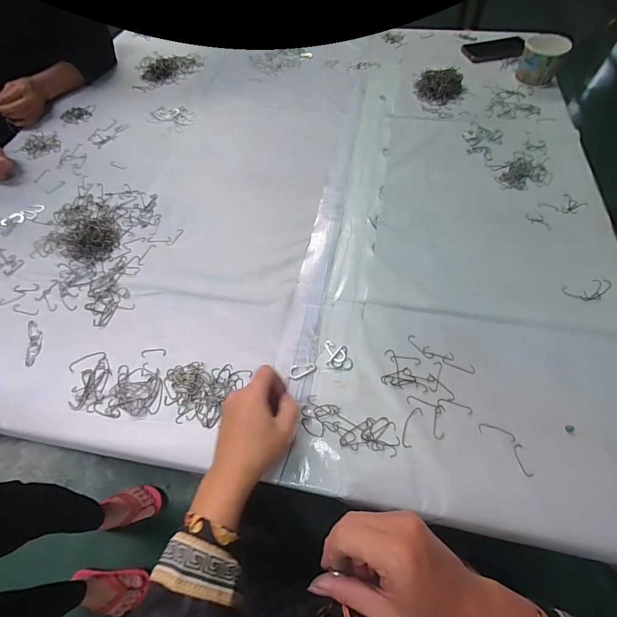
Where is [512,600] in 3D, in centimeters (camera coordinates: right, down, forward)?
(14.2, 20.3, 23.6)

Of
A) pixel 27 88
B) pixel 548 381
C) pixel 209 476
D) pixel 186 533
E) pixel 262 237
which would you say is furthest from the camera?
pixel 27 88

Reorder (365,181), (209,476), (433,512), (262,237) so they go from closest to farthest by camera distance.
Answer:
(209,476) < (433,512) < (262,237) < (365,181)

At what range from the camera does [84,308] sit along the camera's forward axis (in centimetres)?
52.6

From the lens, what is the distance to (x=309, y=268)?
544 millimetres

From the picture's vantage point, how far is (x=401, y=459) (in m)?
0.396

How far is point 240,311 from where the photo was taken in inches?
20.13

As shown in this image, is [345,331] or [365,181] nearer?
[345,331]

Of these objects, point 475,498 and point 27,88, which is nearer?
point 475,498

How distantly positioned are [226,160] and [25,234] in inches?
15.61

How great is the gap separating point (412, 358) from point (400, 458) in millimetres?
129

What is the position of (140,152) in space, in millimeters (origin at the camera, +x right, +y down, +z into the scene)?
(-365, -339, 737)

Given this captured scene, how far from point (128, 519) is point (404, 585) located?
1118mm

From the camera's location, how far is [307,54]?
36.18 inches

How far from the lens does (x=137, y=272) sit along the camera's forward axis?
56.0 cm

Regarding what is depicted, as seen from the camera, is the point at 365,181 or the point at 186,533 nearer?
the point at 186,533

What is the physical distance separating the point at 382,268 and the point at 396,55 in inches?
28.45

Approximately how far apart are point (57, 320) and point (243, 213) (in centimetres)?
34.3

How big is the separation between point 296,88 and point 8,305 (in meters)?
0.771

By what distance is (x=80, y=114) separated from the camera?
0.826 m

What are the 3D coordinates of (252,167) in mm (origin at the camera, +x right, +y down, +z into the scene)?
(-115, -288, 693)

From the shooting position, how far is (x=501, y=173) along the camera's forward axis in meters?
0.638

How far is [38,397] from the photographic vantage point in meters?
0.455
